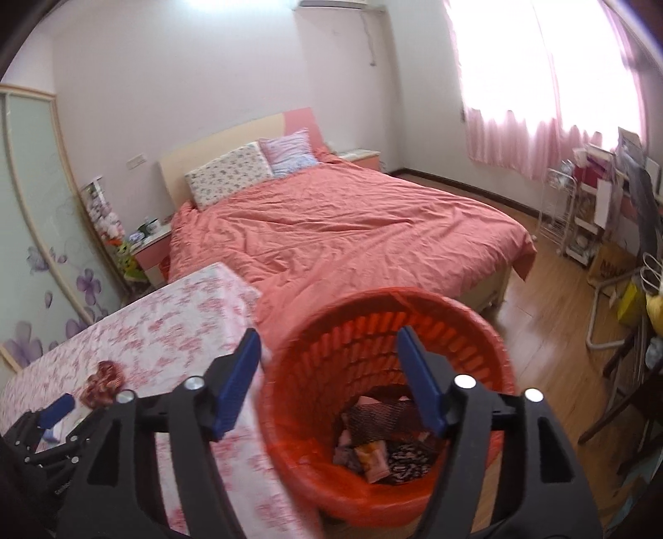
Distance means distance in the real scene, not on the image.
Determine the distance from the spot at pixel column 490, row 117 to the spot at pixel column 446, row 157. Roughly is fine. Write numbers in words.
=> seventy-seven centimetres
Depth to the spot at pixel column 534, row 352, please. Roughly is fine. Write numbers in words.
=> eighty-five centimetres
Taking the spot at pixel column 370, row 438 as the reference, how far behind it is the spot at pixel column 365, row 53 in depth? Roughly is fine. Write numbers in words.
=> one hundred sixty-nine centimetres
